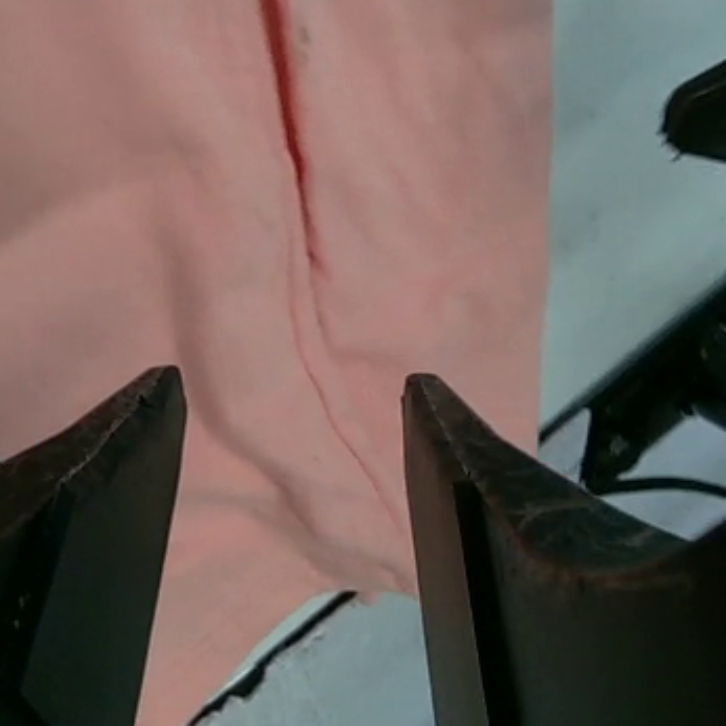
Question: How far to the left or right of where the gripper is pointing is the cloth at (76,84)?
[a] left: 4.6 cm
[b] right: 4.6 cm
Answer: a

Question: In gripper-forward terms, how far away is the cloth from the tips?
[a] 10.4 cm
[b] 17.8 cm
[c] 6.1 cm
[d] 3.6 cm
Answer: c

